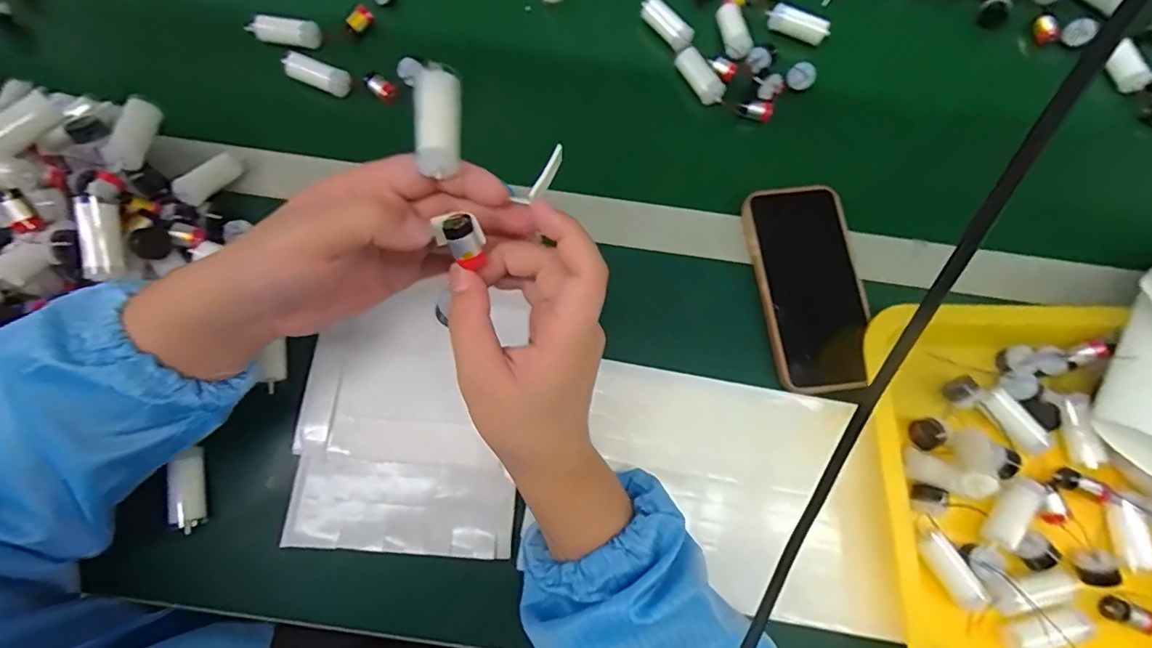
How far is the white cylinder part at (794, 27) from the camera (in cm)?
47.5
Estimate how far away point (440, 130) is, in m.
0.242
